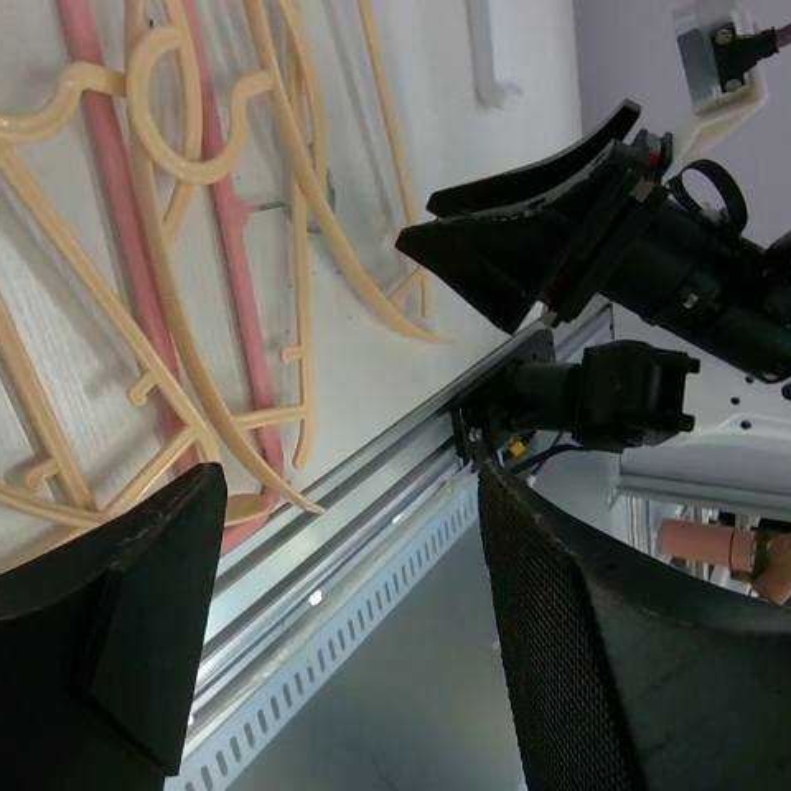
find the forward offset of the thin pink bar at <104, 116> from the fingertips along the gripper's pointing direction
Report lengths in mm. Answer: 186 mm
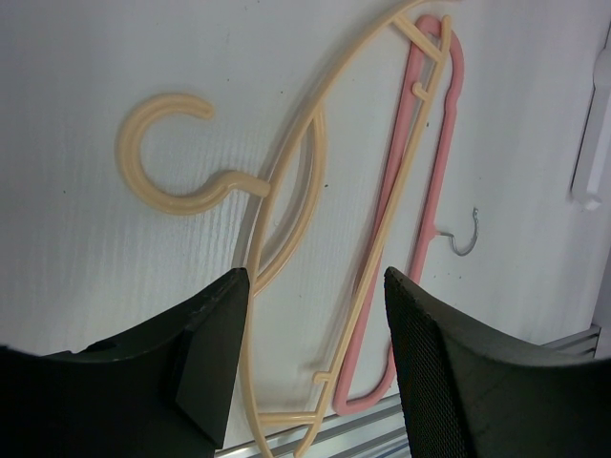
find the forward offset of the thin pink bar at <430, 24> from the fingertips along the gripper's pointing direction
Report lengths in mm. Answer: 234 mm
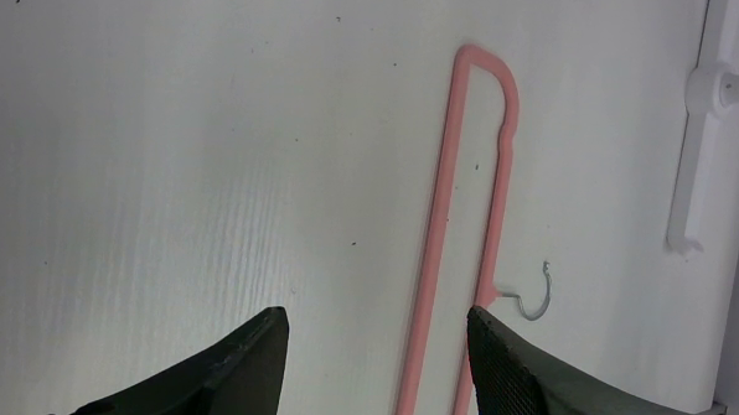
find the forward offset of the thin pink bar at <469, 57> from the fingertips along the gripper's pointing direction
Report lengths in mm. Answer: 240 mm
